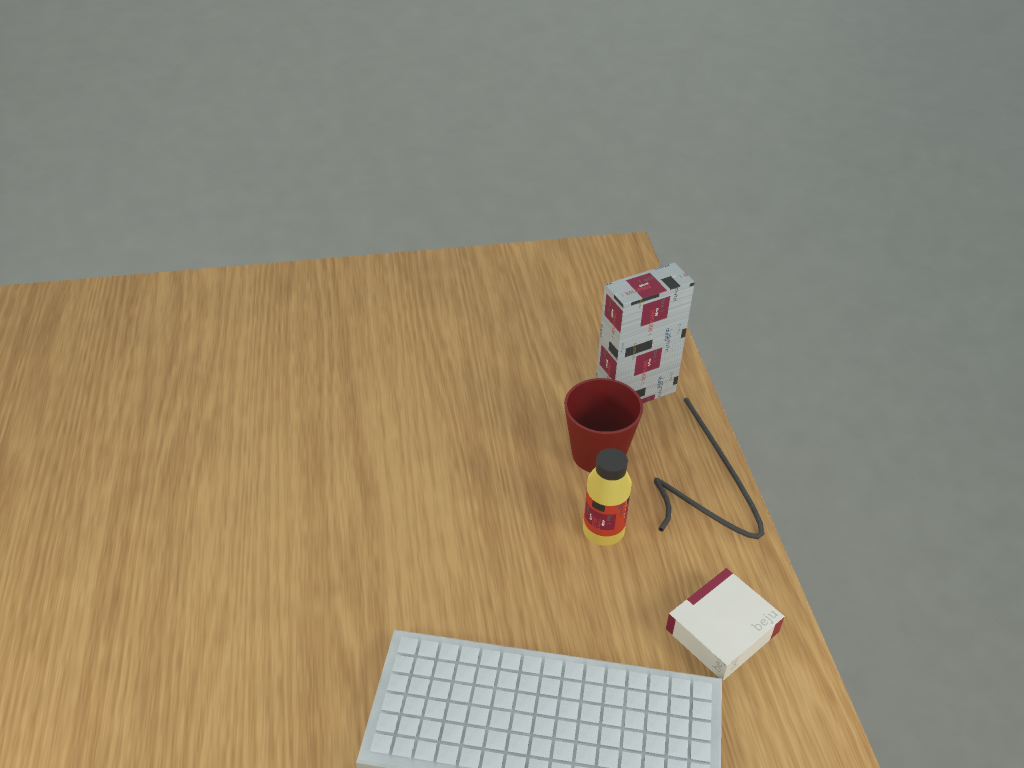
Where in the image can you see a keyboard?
(534,710)

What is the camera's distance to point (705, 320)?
2.386 metres

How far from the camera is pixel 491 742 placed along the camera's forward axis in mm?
847

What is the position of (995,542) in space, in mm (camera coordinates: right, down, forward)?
(924, 303, 1920)

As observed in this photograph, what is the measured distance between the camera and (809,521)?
195.1 cm

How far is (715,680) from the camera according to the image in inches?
35.23

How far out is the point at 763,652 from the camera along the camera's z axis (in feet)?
3.057

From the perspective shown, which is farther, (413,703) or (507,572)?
(507,572)

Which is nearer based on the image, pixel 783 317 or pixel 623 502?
pixel 623 502

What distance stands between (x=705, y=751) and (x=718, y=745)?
0.048ft

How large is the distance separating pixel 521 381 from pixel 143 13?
9.944 feet

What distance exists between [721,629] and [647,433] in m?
0.276

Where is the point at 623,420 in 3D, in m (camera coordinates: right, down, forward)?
(0.122, 0.040, 1.097)

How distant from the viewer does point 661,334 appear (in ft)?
3.608

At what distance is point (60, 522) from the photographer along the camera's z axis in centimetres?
103.2

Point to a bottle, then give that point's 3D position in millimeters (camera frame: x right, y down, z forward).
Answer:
(607, 498), at (92, 110, 968)

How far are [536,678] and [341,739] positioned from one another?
17.6 cm

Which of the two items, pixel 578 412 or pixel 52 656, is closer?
pixel 52 656

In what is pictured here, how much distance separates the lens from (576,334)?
4.114 feet
